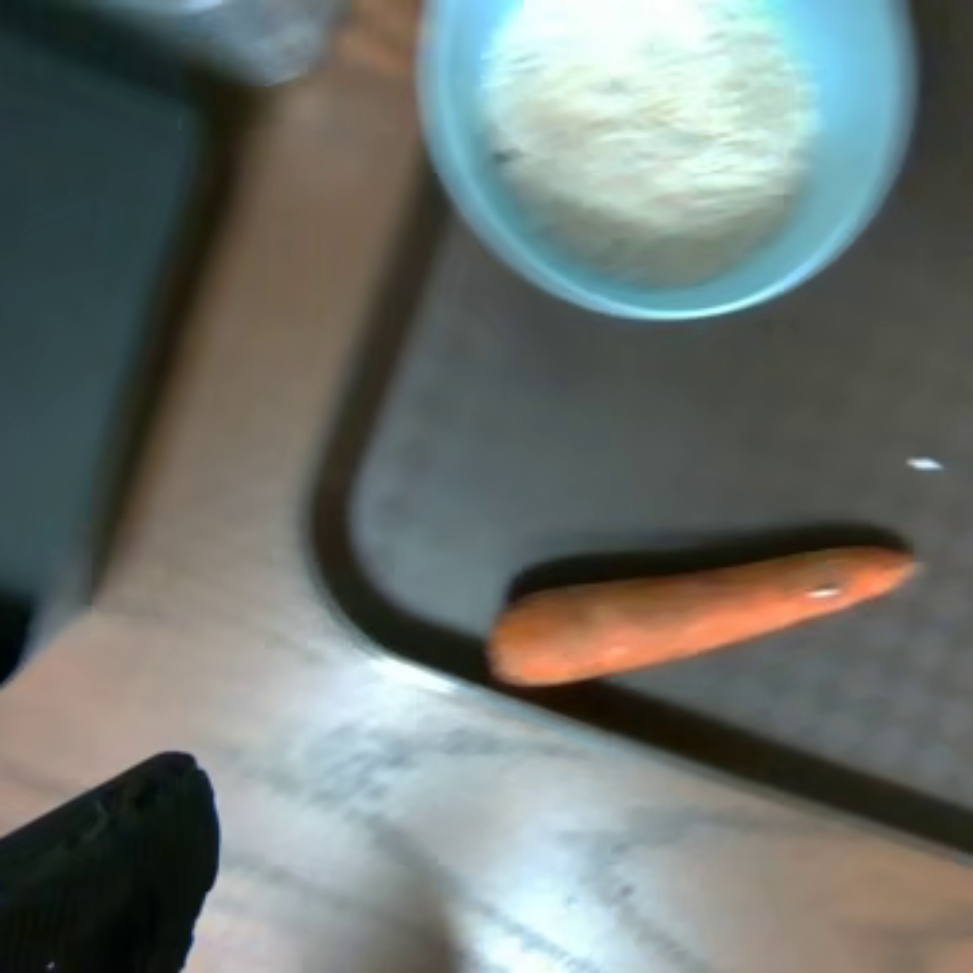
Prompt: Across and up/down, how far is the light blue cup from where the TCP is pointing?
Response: right: 6.5 centimetres, up: 7.0 centimetres

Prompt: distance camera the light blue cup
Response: approx. 23.3 centimetres

